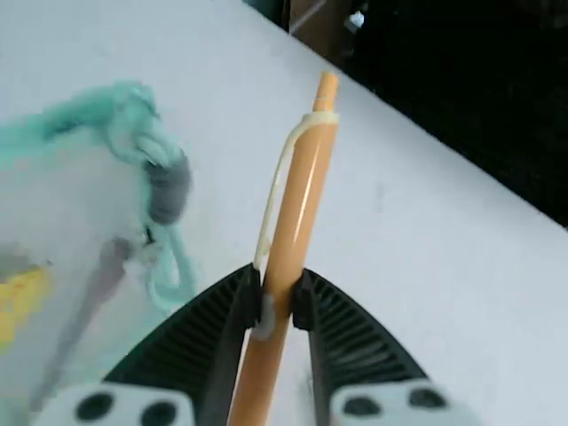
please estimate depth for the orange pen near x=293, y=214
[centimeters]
Estimated at 13.3 centimeters.

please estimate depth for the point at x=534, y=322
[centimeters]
Estimated at 36.7 centimeters.

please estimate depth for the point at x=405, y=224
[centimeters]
Estimated at 39.0 centimeters.

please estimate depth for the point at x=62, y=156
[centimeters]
Estimated at 35.5 centimeters.

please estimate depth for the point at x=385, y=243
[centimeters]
Estimated at 37.6 centimeters.

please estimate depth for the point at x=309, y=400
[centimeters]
Estimated at 30.0 centimeters.

